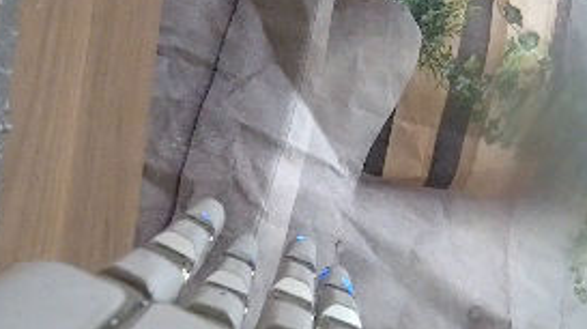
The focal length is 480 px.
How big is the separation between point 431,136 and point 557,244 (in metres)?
0.191

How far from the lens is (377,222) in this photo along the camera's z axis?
50.4 centimetres

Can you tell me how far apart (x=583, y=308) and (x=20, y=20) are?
0.563 m

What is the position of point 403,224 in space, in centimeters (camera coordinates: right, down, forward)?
(12.0, 6.2, 50.9)

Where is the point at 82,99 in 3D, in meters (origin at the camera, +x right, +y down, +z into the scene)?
(-0.134, -0.036, 0.323)

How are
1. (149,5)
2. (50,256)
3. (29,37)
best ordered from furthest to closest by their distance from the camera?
1. (149,5)
2. (50,256)
3. (29,37)

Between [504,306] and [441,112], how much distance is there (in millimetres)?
204

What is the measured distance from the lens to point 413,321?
0.482 meters

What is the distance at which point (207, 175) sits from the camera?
489 mm

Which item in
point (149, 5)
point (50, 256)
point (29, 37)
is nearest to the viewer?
point (29, 37)

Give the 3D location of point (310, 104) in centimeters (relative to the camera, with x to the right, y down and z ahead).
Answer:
(2.0, -5.7, 52.7)

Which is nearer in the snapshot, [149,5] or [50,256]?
[50,256]

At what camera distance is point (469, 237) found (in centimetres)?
51.8

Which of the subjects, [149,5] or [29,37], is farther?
[149,5]

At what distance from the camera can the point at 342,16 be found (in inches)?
19.86

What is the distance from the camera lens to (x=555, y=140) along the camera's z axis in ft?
1.623

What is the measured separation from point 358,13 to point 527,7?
182 millimetres

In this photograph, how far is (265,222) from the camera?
48.1cm

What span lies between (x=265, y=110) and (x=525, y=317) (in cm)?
34.6

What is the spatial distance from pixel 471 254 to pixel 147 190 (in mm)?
348

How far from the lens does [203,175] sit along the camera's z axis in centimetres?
48.9

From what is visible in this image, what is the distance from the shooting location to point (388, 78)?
0.507 m
